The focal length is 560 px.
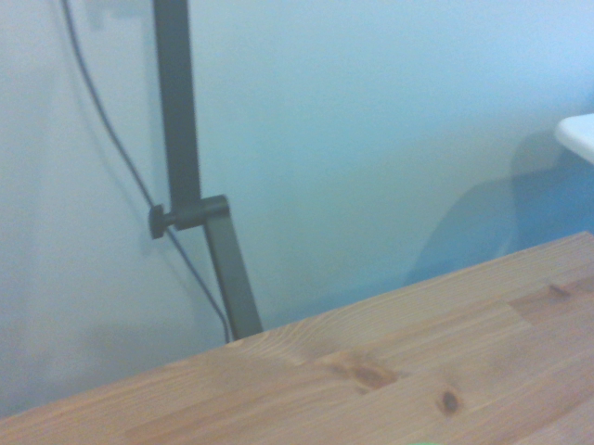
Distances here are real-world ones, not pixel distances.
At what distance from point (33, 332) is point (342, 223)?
16.47 inches

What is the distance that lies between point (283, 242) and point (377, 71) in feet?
0.840

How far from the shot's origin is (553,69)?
78.8cm

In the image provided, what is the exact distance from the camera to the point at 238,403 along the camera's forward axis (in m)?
0.406

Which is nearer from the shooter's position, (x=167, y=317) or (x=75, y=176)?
(x=75, y=176)

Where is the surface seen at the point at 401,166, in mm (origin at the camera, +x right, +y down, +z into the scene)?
(148, -87, 778)

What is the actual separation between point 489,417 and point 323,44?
1.317 ft

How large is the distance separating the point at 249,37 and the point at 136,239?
0.262 m

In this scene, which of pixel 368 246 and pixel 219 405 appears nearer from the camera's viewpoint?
pixel 219 405

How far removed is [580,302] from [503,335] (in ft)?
0.345

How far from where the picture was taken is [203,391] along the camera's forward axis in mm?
411

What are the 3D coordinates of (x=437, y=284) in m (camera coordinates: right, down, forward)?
(0.137, 0.053, 0.541)

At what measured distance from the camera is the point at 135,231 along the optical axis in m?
0.644

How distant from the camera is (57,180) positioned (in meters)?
0.567

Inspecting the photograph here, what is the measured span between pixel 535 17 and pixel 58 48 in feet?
1.840

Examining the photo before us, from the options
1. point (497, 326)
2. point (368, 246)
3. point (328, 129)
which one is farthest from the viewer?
point (368, 246)

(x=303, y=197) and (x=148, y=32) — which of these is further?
(x=303, y=197)

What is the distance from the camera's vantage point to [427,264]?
96.2cm

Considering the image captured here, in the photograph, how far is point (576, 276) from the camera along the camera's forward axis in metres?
0.575

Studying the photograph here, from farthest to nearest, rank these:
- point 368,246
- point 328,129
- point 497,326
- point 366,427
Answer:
point 368,246, point 328,129, point 497,326, point 366,427

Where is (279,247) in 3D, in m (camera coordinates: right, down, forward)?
(-0.020, 0.026, 0.771)

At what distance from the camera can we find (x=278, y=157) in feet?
2.204

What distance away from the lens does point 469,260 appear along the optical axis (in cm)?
101.3
